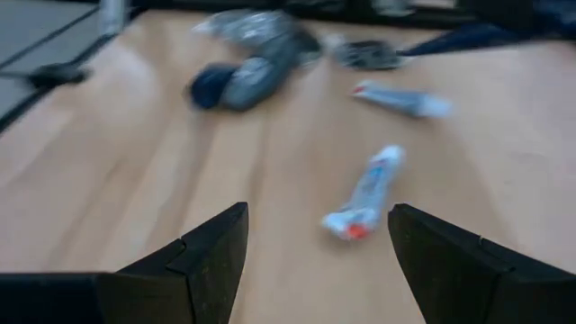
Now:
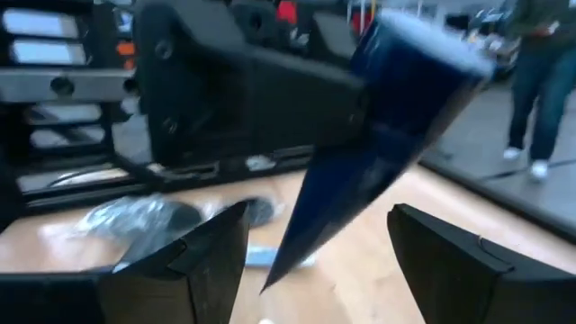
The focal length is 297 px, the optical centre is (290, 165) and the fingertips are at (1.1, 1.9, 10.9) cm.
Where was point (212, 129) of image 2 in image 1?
out of view
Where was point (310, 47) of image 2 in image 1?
out of view
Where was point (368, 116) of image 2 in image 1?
out of view
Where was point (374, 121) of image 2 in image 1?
out of view
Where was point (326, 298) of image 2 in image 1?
[454, 153]
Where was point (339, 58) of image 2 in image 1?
out of view
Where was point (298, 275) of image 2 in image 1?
[423, 124]
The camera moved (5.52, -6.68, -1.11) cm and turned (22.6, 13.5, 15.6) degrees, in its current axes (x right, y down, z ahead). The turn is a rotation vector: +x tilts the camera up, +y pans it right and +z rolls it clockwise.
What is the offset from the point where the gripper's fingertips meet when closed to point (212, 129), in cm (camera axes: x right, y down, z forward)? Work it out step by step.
In image 1: out of view, so can't triangulate
Estimated depth ≈ 9.3 cm
Right of the camera = (x - centre x) * depth / focal length = (212 - 290) * 9.3 / 297 = -2.4 cm
Down from the camera = (y - centre y) * depth / focal length = (129 - 165) * 9.3 / 297 = -1.1 cm
From the fingertips = (right, down, depth) - fingertips = (-2.4, -1.1, 9.3) - (1.1, 1.9, 10.9) = (-3.5, -3.0, -1.6) cm
Between the fingers? no
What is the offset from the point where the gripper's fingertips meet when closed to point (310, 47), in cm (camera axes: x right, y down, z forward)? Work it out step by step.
In image 1: out of view, so can't triangulate
Estimated depth ≈ 12.7 cm
Right of the camera = (x - centre x) * depth / focal length = (310 - 290) * 12.7 / 297 = 0.9 cm
Down from the camera = (y - centre y) * depth / focal length = (47 - 165) * 12.7 / 297 = -5.0 cm
From the fingertips = (right, down, depth) - fingertips = (0.9, -5.0, 12.7) - (1.1, 1.9, 10.9) = (-0.2, -6.9, 1.8) cm
Between the fingers? no
